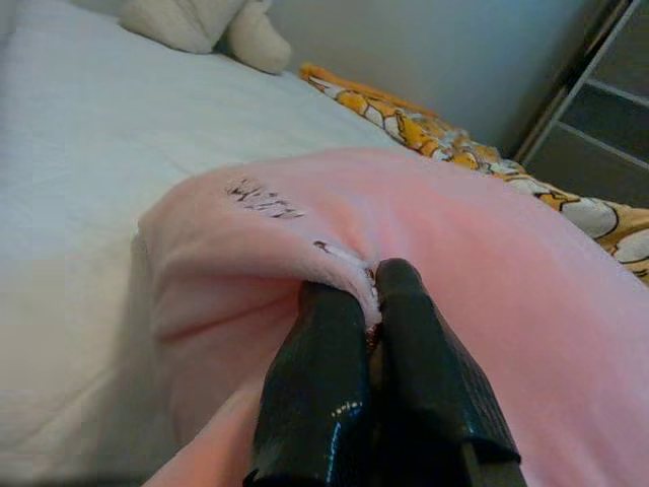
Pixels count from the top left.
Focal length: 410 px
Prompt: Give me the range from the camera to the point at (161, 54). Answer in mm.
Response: about 990mm

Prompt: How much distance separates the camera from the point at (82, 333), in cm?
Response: about 30.2cm

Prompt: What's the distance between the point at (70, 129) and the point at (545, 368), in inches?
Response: about 23.5in

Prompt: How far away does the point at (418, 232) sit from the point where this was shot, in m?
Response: about 0.126m

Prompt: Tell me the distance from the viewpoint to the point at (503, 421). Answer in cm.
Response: about 6.3cm

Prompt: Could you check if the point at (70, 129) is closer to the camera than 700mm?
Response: yes

